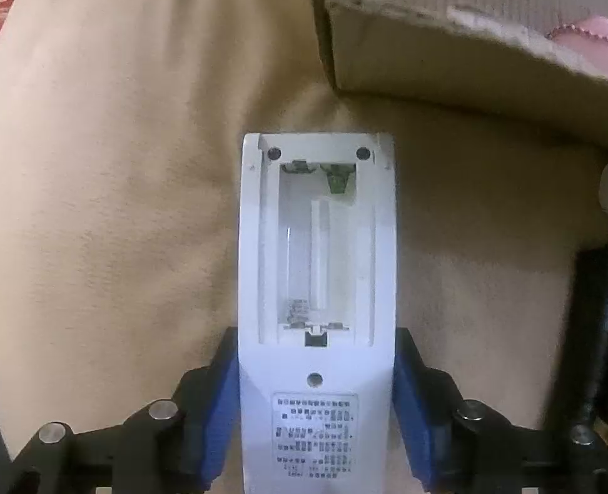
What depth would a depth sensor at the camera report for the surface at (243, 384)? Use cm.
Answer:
10.4 centimeters
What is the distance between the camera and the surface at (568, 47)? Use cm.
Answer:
9.9 centimeters
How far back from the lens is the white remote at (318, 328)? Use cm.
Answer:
10.4 centimeters
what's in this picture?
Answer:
A gripper is holding a white remote-like device with its battery compartment open, over a tan cloth surface.
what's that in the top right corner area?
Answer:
a cardboard box
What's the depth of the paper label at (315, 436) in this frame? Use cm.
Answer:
10.1 centimeters
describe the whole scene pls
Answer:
Two black gripper fingers with blue pads are closed on a white handheld device, back side up, with an empty battery bay and a printed label. It's over a tan, slightly wrinkled fabric surface. Part of a cardboard box is at the upper right and a dark object is at the right edge.
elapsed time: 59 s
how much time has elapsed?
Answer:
59 s
